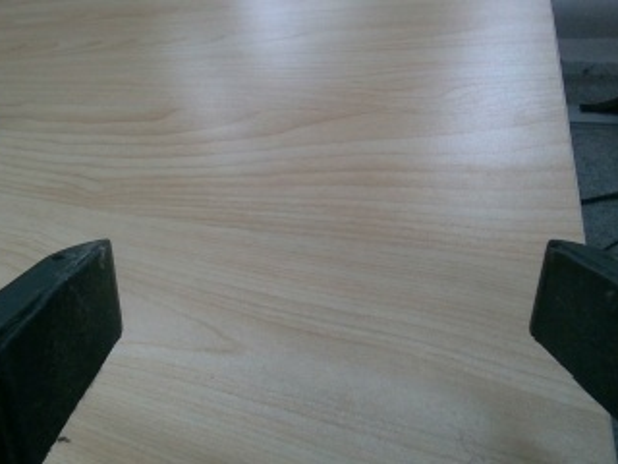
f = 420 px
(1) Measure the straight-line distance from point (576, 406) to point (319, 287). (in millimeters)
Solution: Roughly 79 millimetres
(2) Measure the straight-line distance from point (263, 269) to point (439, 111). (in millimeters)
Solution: Roughly 117 millimetres
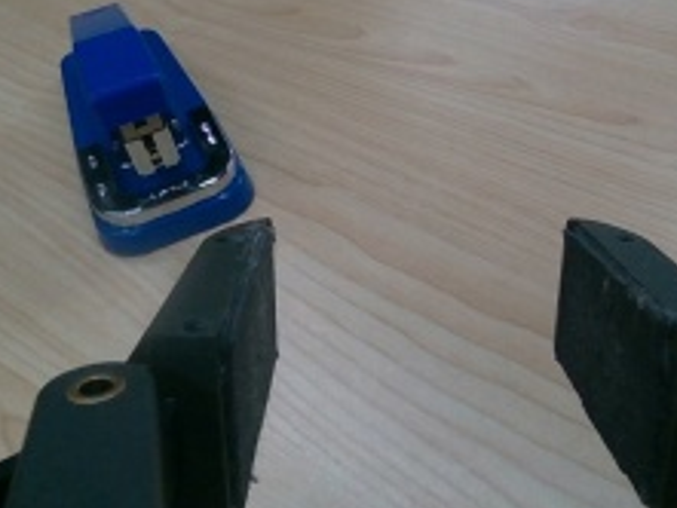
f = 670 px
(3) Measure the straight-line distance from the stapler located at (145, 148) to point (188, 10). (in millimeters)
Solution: Roughly 147 millimetres
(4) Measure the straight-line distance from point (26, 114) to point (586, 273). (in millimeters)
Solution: Roughly 282 millimetres
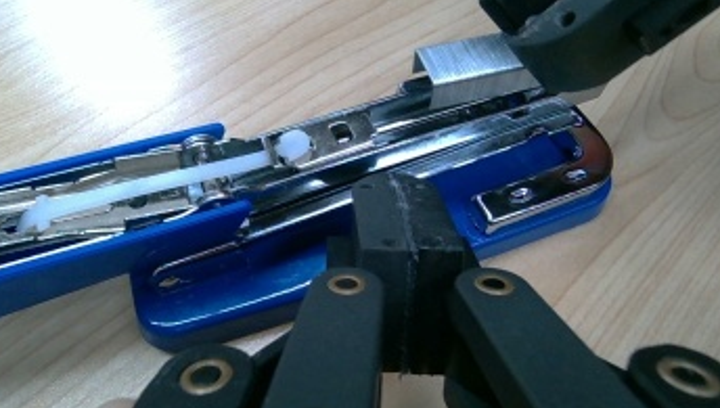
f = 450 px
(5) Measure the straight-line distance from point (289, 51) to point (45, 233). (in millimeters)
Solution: Roughly 111 millimetres
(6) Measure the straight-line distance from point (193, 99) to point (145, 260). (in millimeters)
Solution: Roughly 76 millimetres
